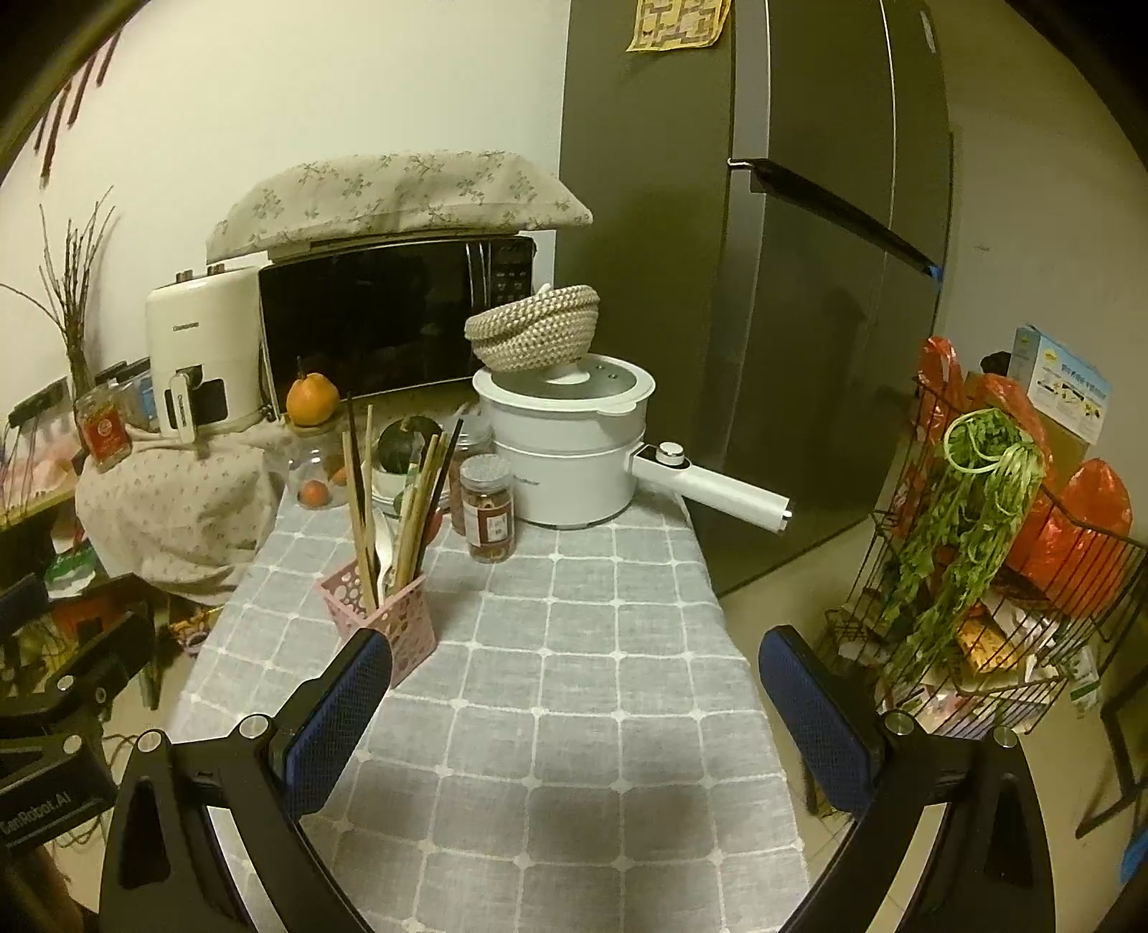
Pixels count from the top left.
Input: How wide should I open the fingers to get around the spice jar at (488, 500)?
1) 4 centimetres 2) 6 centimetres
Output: 2
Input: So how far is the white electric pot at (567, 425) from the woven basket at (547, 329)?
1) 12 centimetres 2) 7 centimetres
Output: 1
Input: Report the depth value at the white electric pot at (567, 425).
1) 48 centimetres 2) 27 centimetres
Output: 1
